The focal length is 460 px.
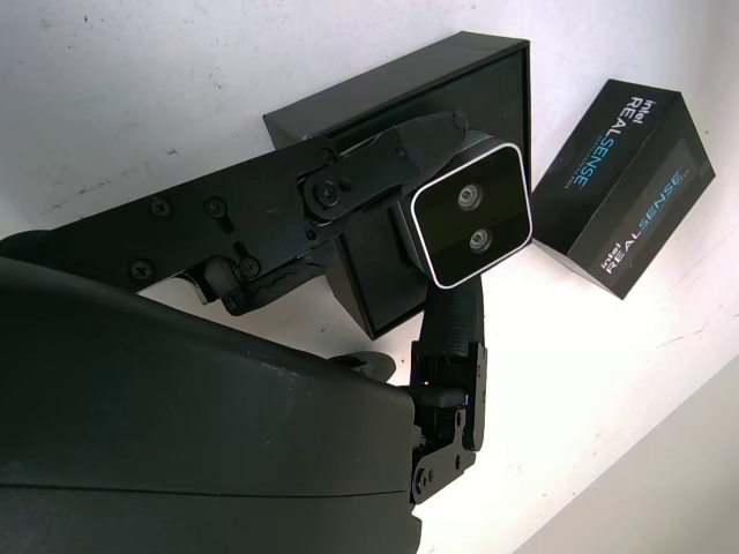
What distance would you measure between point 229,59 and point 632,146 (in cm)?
18.7

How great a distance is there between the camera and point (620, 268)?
0.264 metres

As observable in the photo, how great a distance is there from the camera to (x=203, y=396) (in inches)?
2.33

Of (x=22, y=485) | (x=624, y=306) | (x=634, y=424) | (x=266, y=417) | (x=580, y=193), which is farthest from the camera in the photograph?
(x=634, y=424)

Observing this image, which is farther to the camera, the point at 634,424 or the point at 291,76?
the point at 634,424

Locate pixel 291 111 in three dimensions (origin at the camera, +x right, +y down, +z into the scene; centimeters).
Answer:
(-2.9, -5.6, 15.1)

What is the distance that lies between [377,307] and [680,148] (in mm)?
185

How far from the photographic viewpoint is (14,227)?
135 millimetres

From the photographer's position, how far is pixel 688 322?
1.646 ft

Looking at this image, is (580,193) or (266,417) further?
(580,193)

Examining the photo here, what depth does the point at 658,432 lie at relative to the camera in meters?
0.945

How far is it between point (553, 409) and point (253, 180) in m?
0.410

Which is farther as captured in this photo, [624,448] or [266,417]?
[624,448]

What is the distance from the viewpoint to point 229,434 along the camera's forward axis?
0.204 ft

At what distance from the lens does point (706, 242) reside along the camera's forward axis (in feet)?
1.363

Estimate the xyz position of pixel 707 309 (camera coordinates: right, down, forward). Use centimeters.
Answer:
(37.6, 3.6, 51.4)

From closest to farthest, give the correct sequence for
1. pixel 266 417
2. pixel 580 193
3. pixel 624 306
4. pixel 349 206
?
pixel 266 417 → pixel 349 206 → pixel 580 193 → pixel 624 306

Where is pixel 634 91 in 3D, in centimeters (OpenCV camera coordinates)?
(12.8, -9.4, 22.5)

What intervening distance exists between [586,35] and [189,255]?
0.220 m

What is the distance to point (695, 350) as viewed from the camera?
56.6 cm

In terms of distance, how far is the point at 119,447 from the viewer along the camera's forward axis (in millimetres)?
51

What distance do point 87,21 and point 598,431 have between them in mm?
582
